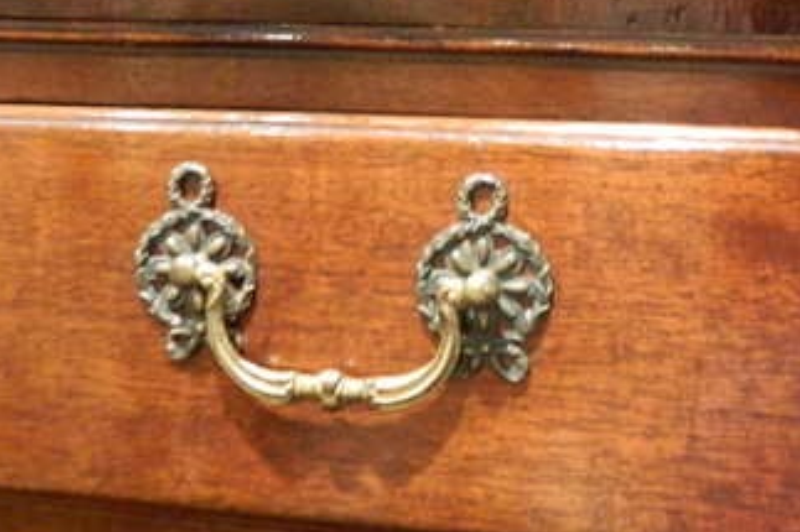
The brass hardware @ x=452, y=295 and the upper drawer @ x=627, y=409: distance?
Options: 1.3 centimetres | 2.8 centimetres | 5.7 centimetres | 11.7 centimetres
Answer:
5.7 centimetres
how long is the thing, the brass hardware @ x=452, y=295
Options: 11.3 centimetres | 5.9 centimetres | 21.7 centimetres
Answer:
11.3 centimetres
